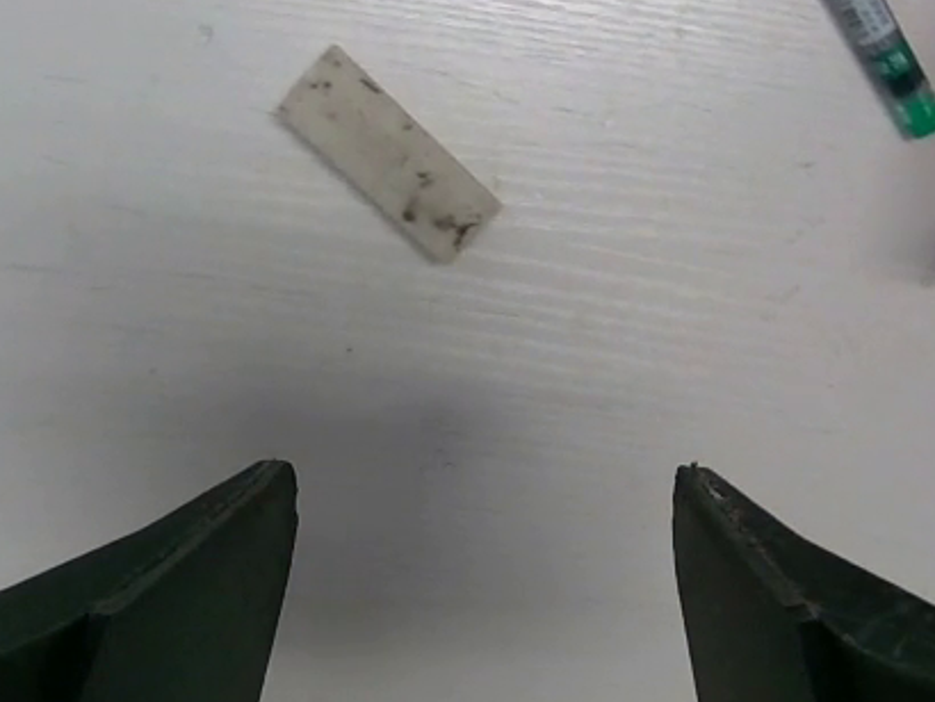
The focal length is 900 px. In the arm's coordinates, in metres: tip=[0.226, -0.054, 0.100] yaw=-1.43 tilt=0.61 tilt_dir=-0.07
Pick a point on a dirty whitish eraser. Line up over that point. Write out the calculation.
Dirty whitish eraser: pixel (338, 108)
Spot straight below the gripper: (443, 350)
Error right in the picture ~ -0.024 m
Error up in the picture ~ 0.061 m
Picture right, in the arm's axes = (cos(yaw), sin(yaw)) = (cos(-1.43), sin(-1.43)) = (0.140, -0.990)
Picture up, in the arm's axes = (-sin(yaw), cos(yaw)) = (0.990, 0.140)
Move = error right * picture right + error up * picture up = -0.024 * (0.140, -0.990) + 0.061 * (0.990, 0.140) = (0.057, 0.032) m
New position = tip + move = (0.226, -0.054) + (0.057, 0.032) = (0.283, -0.022) m
Distance to move = sqrt(0.057**2 + 0.032**2) = 0.065 m
Lined up already (within 0.02 m)? 0.065 >= 0.02, so no
